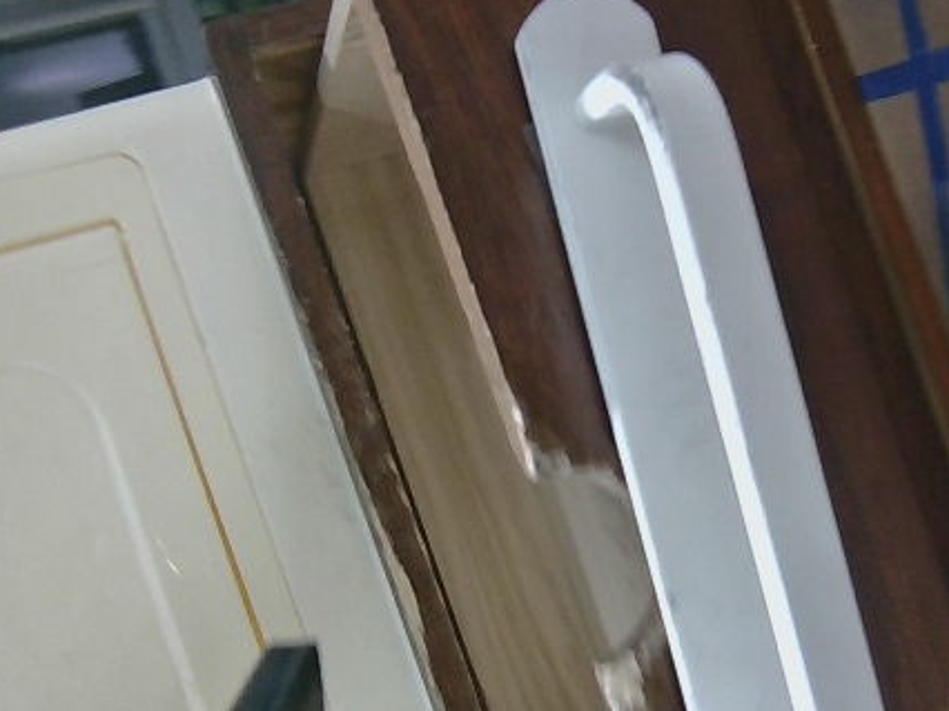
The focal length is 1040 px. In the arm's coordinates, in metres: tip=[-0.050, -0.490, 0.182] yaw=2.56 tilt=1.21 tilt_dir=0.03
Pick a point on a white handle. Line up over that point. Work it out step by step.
White handle: pixel (642, 257)
Spot straight below the gripper: (693, 621)
Error right in the picture: about -0.038 m
Error up in the picture: about 0.041 m
Picture right, in the arm's axes = (cos(yaw), sin(yaw)) = (cos(2.56), sin(2.56)) = (-0.836, 0.549)
Picture up, in the arm's axes = (-sin(yaw), cos(yaw)) = (-0.549, -0.836)
Move = error right * picture right + error up * picture up = -0.038 * (-0.836, 0.549) + 0.041 * (-0.549, -0.836) = (0.009, -0.055) m
Target = tip + move = (-0.050, -0.490) + (0.009, -0.055) = (-0.041, -0.545) m
Length of the move = sqrt(0.009^2 + (-0.055)^2) = 0.056 m
Lined up before moving (within 0.02 m)? 0.056 >= 0.02, so no
